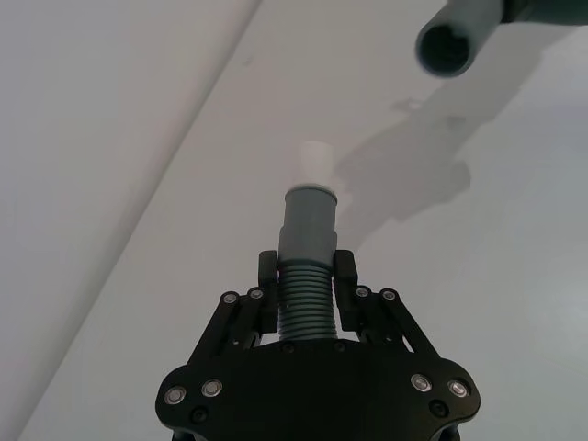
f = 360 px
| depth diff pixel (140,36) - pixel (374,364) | 24.1 centimeters |
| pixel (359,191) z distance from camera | 30.7 centimeters |
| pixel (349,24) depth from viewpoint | 42.3 centimeters |
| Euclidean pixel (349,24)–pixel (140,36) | 23.4 centimeters |
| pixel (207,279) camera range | 29.6 centimeters |
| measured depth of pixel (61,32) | 27.8 centimeters |
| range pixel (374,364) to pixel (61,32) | 32.7 centimeters |
